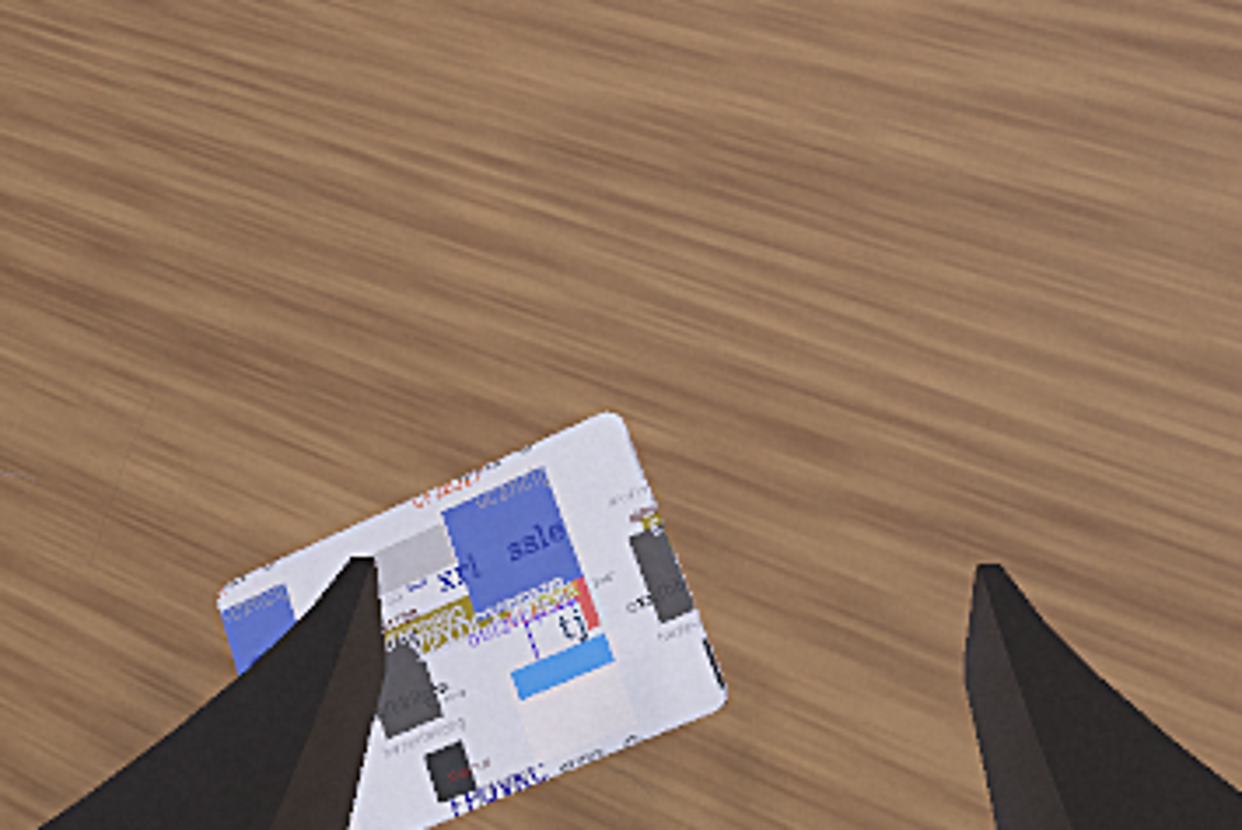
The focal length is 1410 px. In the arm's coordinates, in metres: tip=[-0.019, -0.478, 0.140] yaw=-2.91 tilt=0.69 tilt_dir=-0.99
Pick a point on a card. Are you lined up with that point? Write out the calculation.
Card: at (505, 628)
Where the gripper would land if lowered vertically: (819, 576)
Gap right in the image ~ -0.056 m
Gap up in the image ~ -0.010 m
Image right, in the arm's axes = (cos(yaw), sin(yaw)) = (cos(-2.91), sin(-2.91)) = (-0.973, -0.230)
Image up, in the arm's axes = (-sin(yaw), cos(yaw)) = (0.230, -0.973)
Move = gap right * image right + gap up * image up = -0.056 * (-0.973, -0.230) + (-0.010) * (0.230, -0.973) = (0.052, 0.023) m
Goal = tip + move = (-0.019, -0.478) + (0.052, 0.023) = (0.033, -0.455) m
Distance to move = sqrt(0.052**2 + 0.023**2) = 0.057 m
Lined up (within 0.02 m)? 0.057 >= 0.02, so no
